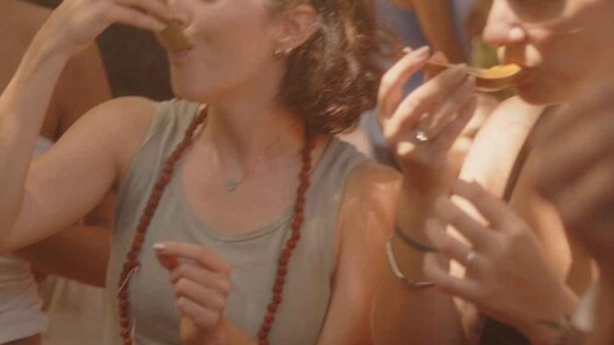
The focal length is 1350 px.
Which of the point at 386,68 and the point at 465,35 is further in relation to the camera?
the point at 465,35

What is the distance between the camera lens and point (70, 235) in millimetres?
2300

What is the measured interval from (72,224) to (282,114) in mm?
405

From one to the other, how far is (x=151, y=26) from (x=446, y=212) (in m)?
0.71

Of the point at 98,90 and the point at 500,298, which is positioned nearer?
the point at 500,298

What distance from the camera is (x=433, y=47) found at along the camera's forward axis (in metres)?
4.45

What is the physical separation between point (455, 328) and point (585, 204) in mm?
855

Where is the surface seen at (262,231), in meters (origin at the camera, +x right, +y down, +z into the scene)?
(-0.06, 0.09, 1.95)

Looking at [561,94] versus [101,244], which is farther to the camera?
[101,244]

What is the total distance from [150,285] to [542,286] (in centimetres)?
67

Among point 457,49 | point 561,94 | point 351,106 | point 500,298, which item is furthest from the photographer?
point 457,49

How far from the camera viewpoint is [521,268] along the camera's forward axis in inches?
56.2

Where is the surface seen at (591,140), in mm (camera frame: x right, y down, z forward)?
(187, -21, 912)

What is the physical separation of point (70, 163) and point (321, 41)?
0.44 m

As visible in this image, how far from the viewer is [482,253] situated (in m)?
1.42

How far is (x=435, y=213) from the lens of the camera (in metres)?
1.62

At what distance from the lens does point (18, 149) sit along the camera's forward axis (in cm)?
191

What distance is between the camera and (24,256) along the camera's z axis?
7.43 feet

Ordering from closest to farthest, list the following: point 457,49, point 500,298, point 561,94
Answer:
point 500,298
point 561,94
point 457,49

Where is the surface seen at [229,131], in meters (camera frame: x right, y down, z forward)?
(-0.12, -0.06, 2.04)

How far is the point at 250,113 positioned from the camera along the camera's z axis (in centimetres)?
205

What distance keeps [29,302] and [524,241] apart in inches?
45.0

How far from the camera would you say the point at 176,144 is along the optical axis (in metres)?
2.06
